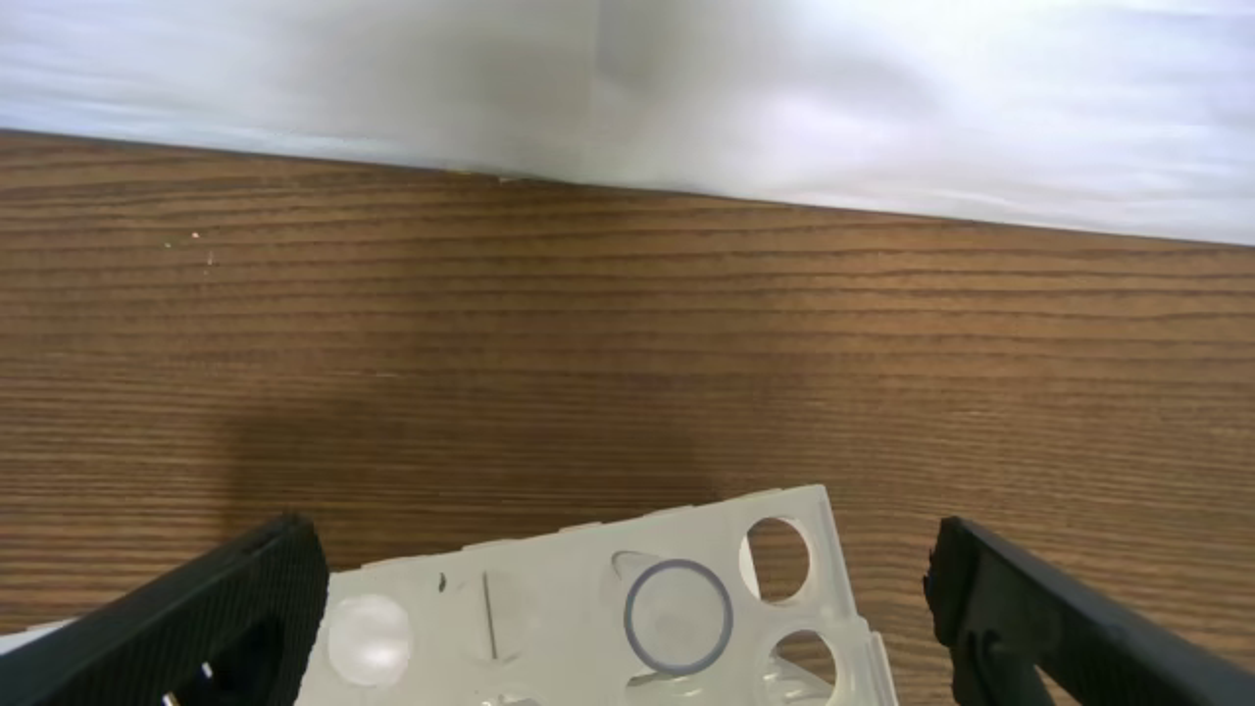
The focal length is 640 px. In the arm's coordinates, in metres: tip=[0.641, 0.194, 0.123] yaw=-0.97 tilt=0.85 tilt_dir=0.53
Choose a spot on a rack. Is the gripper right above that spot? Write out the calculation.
Rack: pixel (589, 624)
Where the gripper would land: (609, 566)
Error right in the image ≈ -0.004 m
Error up in the image ≈ -0.012 m
Image right, in the arm's axes = (cos(yaw), sin(yaw)) = (cos(-0.97), sin(-0.97)) = (0.565, -0.825)
Image up, in the arm's axes = (-sin(yaw), cos(yaw)) = (0.825, 0.565)
Move = error right × image right + error up × image up = -0.004 × (0.565, -0.825) + (-0.012) × (0.825, 0.565) = (-0.012, -0.003) m
Target = tip + move = (0.641, 0.194) + (-0.012, -0.003) = (0.629, 0.191) m
Length of the move = √((-0.012)² + (-0.003)²) = 0.012 m
Lined up (within 0.02 m)? 0.012 < 0.02, so yes
